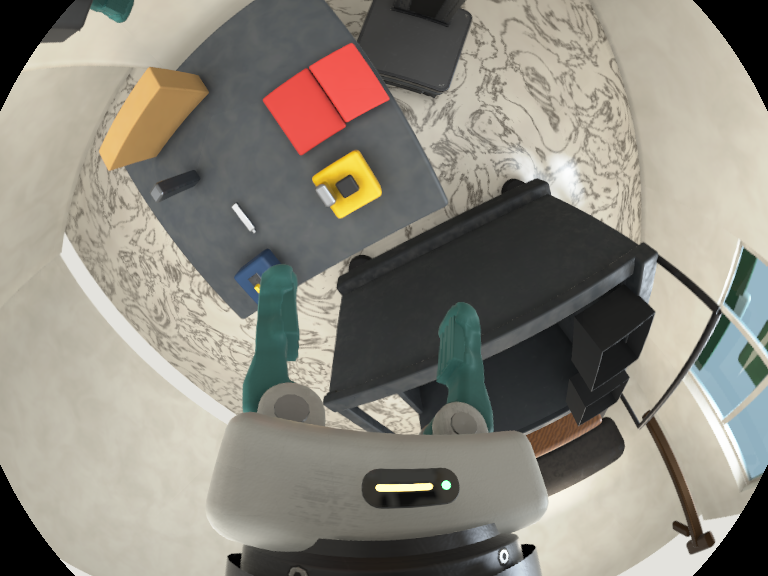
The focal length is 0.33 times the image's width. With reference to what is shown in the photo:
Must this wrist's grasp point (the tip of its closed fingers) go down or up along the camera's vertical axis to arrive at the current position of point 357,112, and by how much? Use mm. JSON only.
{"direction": "up", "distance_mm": 301}

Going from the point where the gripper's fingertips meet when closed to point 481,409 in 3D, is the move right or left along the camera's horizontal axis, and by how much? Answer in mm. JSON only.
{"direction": "right", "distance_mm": 38}

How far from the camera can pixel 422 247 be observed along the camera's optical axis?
3.946 feet

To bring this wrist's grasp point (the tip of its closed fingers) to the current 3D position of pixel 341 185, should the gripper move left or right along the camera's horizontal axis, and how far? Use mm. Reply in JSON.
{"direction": "left", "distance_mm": 62}

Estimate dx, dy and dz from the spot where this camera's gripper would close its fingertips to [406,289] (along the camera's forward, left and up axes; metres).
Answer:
(0.951, -0.100, 0.000)

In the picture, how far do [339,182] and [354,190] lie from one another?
2.7cm

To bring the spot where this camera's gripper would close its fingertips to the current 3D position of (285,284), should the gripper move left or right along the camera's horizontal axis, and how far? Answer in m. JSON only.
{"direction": "left", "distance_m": 0.035}

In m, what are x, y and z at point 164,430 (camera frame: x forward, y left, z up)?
(1.802, 2.502, -1.625)

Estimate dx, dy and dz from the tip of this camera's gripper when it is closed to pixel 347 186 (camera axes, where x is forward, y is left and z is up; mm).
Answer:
(253, 52, 166)

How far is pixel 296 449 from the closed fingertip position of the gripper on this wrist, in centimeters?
8.9

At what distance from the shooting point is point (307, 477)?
0.03 m

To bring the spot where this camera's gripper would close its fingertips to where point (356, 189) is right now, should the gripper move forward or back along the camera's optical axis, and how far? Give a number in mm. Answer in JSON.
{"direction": "forward", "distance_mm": 257}

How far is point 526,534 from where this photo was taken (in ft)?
5.22

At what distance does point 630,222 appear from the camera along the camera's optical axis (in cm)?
131.9

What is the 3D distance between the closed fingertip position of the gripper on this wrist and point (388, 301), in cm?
95.4

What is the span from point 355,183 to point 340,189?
26 mm

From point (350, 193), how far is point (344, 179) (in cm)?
2.5

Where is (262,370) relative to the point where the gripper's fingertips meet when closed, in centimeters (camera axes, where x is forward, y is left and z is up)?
(-5.7, 3.0, -1.7)

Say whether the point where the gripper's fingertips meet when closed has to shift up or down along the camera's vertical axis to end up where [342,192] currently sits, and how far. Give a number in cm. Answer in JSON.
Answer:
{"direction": "up", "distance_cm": 15.8}

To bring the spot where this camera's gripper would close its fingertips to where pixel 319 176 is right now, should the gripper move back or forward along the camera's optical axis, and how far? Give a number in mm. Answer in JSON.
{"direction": "forward", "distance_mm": 258}
